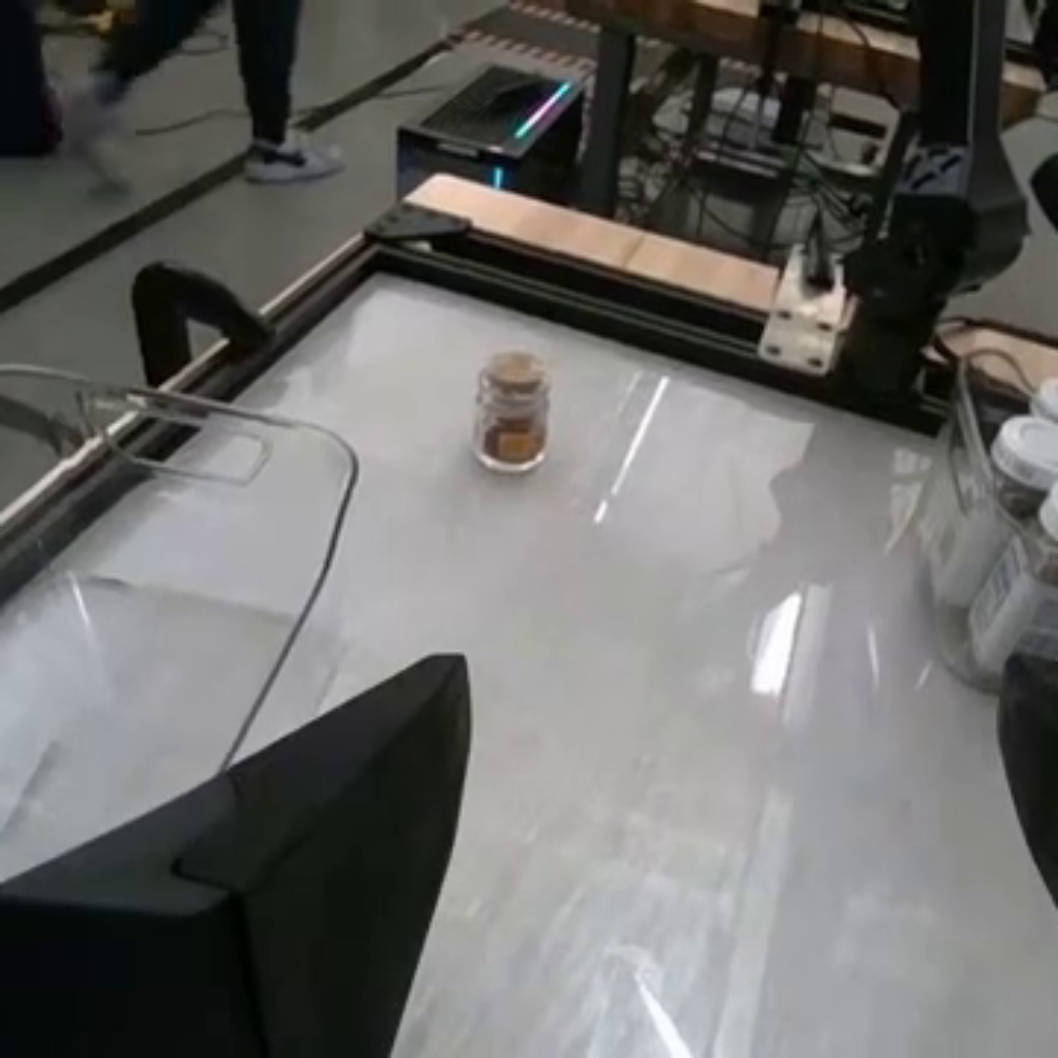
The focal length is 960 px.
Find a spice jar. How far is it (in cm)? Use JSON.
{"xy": [512, 386], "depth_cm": 52.4}
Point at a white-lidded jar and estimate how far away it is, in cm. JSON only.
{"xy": [1041, 454], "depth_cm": 45.4}
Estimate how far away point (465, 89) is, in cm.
194.1
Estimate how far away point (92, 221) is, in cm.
239.3
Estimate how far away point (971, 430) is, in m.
0.50
